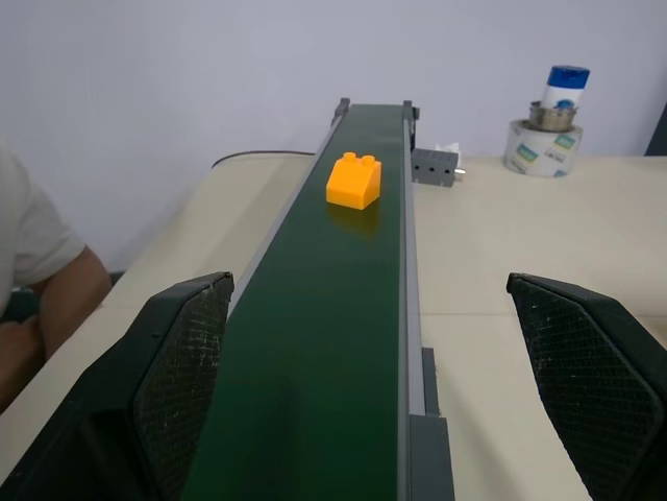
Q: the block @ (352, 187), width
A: Probably around 3.5 cm.
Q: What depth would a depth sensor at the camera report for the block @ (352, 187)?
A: The camera is 28.0 cm from the block @ (352, 187).
